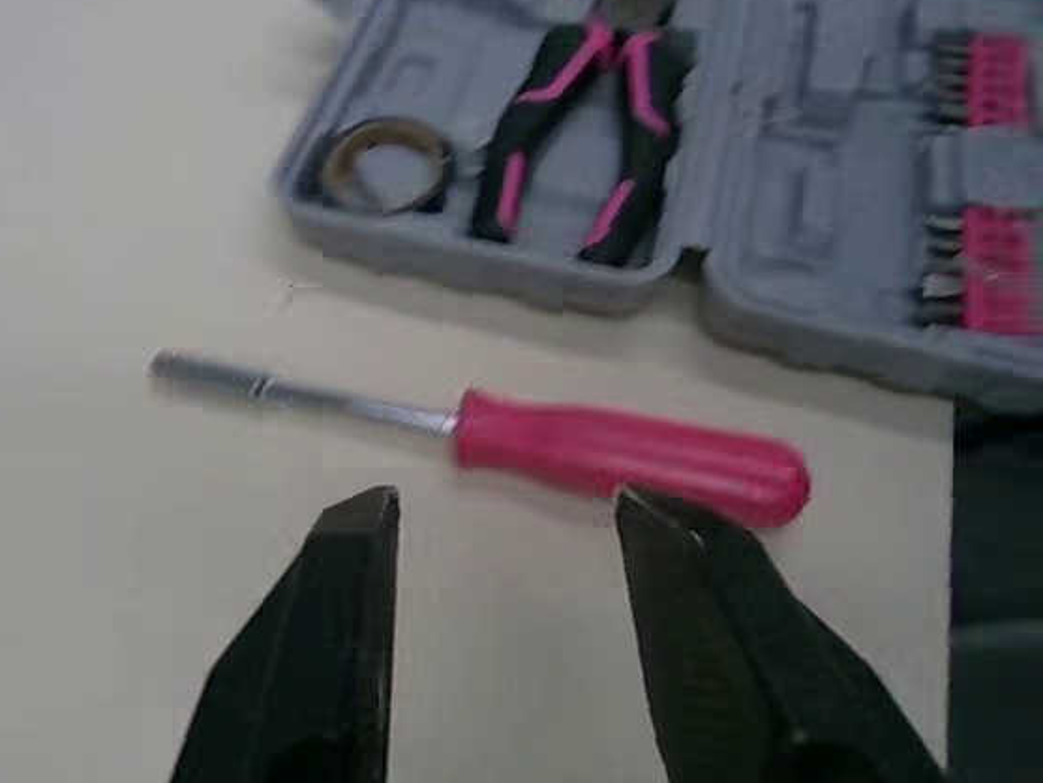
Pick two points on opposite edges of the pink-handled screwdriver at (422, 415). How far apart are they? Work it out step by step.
Real span ≈ 17.4 cm
Opposite edges: (155, 362), (809, 493)
Apparent span = √((809 - 155)² + (493 - 362)²) = 667 px
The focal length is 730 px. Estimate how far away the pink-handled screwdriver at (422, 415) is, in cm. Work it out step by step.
Distance from the camera = focal length · real span / apparent span = 730 · 17.4 / 667 = 19.0 cm
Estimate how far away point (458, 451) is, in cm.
18.4
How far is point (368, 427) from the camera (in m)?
0.198
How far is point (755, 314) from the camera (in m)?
0.189
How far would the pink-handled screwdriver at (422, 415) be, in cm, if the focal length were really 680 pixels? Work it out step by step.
Distance from the camera = focal length · real span / apparent span = 680 · 17.4 / 667 = 17.7 cm
